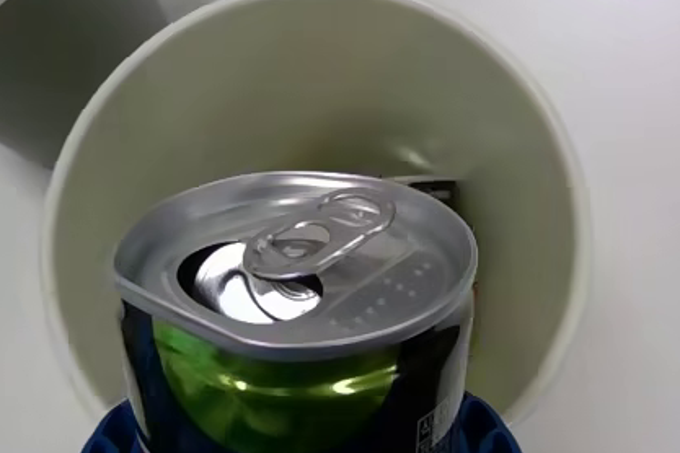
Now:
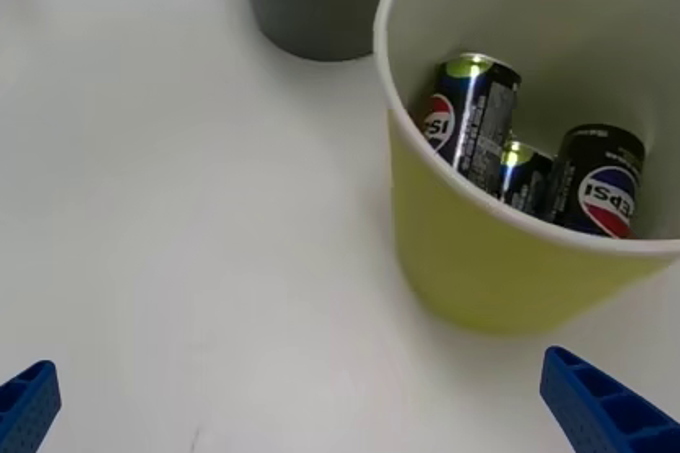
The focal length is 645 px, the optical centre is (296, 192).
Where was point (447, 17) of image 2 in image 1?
[156, 171]
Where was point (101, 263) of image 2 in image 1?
out of view
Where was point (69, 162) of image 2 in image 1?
out of view
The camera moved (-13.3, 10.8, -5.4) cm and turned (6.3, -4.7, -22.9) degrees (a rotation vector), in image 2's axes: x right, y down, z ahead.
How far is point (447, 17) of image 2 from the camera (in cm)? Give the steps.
Same point in image 1: (156, 171)
Lens distortion: small
Corrected for the turn = (156, 171) rotated by (-6.3, 4.7, 22.9) degrees = (214, 198)
Parallax in x = 214 - 447 = -233 px
Pixels from centre = 214 - 296 = -82 px
Depth = (focal length * move right - pixels from centre * move ahead) / parallax = (645 * (-13.3) - (-82) * (-5.4)) / (-233) = (-8578.5 - 442.8) / (-233) = -9021.3 / (-233) = 38.7 cm
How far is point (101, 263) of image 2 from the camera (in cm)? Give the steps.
Same point in image 1: out of view, so can't triangulate
Depth ≈ 49.2 cm
